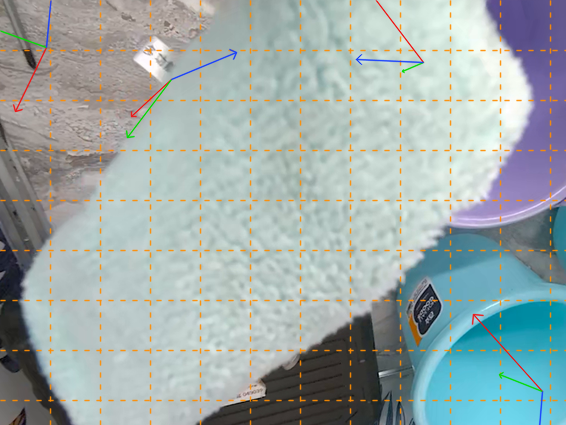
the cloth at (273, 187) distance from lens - 7 centimetres
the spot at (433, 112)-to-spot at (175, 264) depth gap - 3 centimetres
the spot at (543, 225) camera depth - 50 centimetres
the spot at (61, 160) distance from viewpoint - 48 centimetres
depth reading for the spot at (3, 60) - 44 centimetres
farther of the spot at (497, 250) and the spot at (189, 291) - the spot at (497, 250)
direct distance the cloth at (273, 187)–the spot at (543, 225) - 56 centimetres
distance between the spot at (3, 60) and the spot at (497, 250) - 53 centimetres
